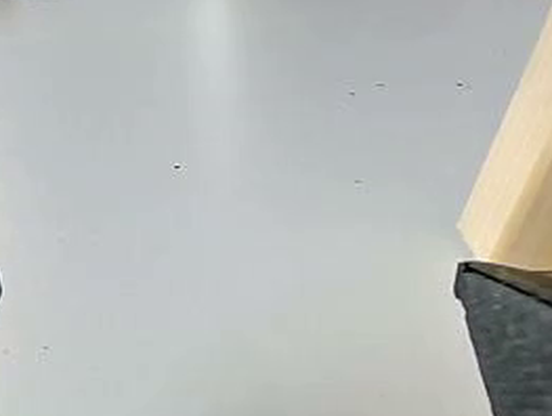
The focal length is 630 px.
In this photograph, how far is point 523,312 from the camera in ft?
0.273

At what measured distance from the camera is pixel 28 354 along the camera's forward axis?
127 millimetres

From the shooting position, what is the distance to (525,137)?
0.142 metres

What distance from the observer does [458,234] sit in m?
0.160

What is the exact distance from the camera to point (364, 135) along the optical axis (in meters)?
0.220

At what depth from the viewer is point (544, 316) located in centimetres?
7.8

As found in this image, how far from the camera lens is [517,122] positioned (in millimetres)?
146

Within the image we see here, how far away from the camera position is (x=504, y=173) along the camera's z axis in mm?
149

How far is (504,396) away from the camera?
0.089m
